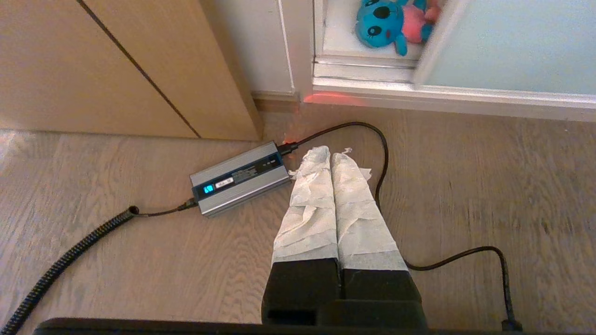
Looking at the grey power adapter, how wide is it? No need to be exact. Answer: 107 mm
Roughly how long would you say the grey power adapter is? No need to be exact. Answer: 225 mm
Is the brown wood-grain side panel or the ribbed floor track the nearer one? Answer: the brown wood-grain side panel
